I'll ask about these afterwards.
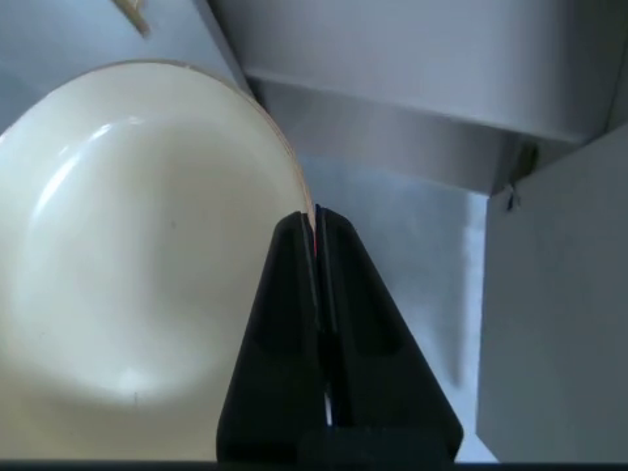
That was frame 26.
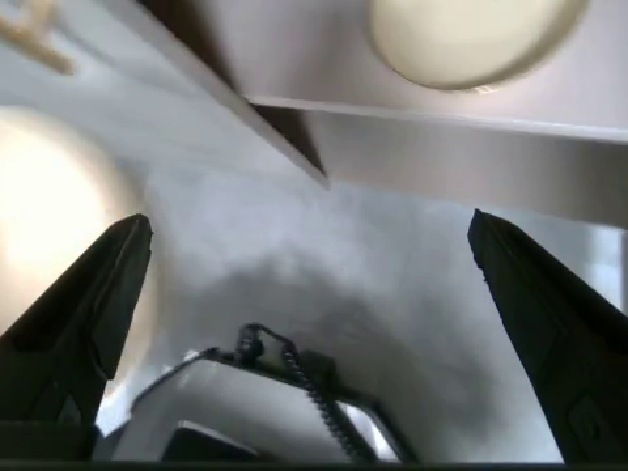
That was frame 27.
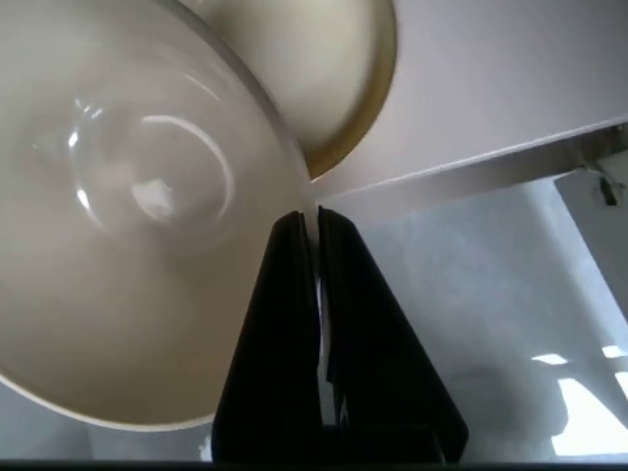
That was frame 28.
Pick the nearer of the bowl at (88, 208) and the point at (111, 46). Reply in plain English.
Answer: It looks like the point at (111, 46) is nearer.
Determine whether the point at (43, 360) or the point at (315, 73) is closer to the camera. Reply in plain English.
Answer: That would be the point at (43, 360).
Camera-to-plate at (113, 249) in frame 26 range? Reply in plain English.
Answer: About 17.3 centimeters from the camera.
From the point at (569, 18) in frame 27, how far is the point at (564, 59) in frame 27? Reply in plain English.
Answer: Roughly 2.7 centimeters.
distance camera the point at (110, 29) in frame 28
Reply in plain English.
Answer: Maybe 13.9 centimeters.
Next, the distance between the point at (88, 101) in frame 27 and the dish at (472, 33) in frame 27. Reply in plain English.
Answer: Around 39.0 centimeters.
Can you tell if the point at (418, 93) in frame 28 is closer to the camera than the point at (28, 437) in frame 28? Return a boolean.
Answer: True
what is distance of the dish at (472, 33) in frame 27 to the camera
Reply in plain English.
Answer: Approximately 34.0 centimeters.
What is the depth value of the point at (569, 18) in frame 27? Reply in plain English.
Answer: 31.2 centimeters from the camera.
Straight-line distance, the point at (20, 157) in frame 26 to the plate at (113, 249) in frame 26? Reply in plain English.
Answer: ~5.2 centimeters
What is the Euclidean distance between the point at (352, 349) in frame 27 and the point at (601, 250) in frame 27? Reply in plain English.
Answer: approx 43.1 centimeters
